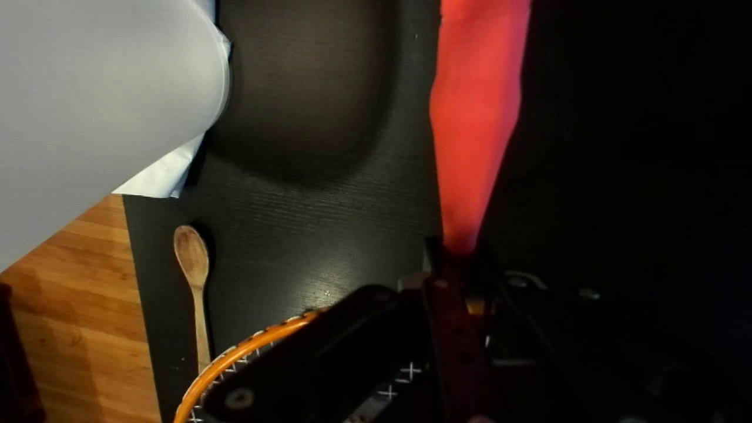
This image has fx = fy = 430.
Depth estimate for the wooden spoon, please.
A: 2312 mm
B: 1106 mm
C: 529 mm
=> C
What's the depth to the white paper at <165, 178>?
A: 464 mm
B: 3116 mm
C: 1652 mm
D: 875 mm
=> A
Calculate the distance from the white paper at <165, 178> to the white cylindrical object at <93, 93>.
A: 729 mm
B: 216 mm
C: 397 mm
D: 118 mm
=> B
